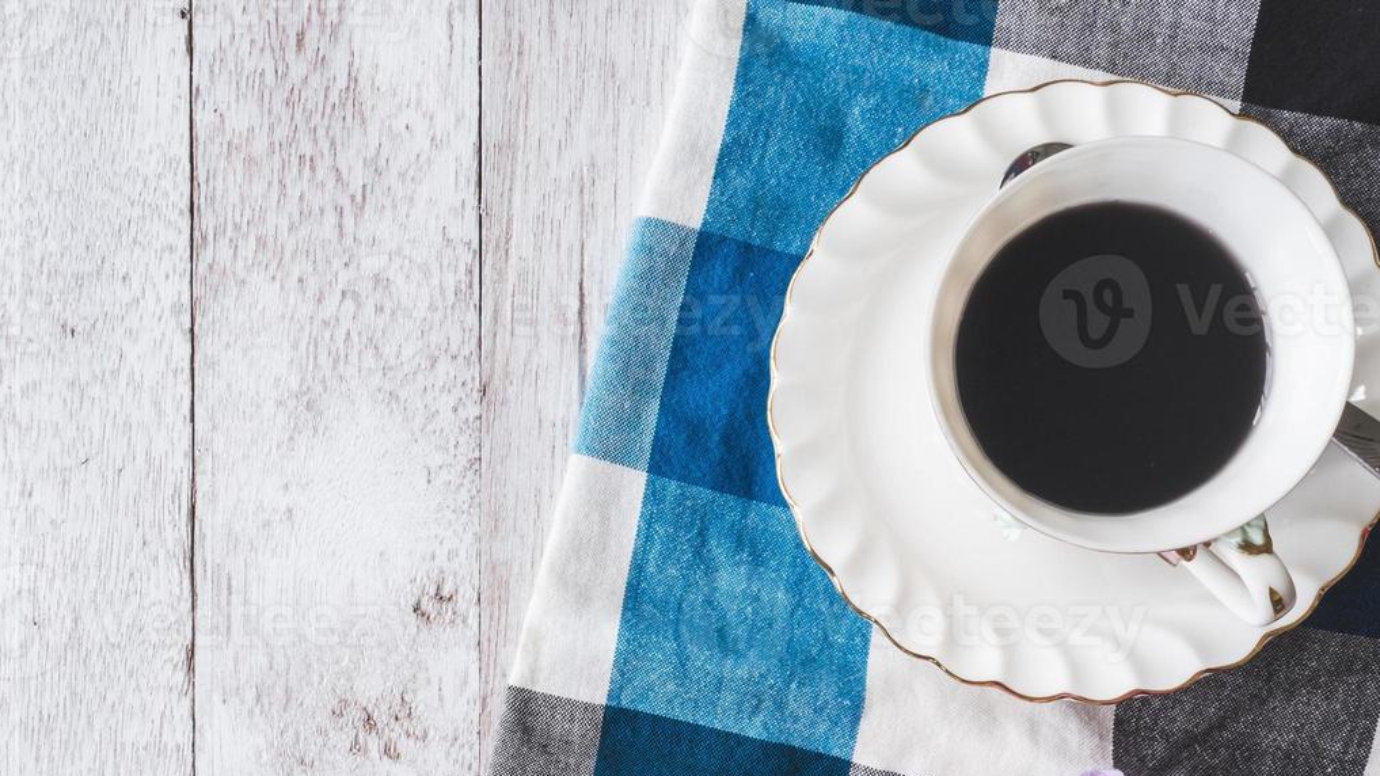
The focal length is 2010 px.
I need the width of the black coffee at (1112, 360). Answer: around 7.0 centimetres
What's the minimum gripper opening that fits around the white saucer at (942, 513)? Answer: around 15.0 centimetres
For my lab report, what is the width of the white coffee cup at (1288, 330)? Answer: around 9.5 centimetres
